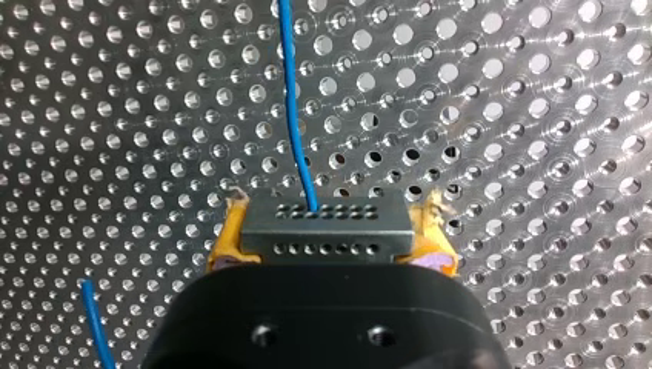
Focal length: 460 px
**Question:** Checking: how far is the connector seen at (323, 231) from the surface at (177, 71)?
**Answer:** Approx. 18.6cm

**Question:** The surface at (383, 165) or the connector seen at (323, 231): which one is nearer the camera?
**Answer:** The connector seen at (323, 231)

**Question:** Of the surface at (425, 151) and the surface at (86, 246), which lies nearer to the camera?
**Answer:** The surface at (425, 151)

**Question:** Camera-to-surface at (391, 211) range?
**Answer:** Approx. 11.9cm

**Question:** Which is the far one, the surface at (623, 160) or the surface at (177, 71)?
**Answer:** The surface at (177, 71)

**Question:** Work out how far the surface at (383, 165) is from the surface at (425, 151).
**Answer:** Approx. 2.3cm

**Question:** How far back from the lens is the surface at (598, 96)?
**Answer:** Approx. 20.8cm

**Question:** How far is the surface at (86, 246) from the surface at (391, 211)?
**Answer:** Approx. 27.7cm

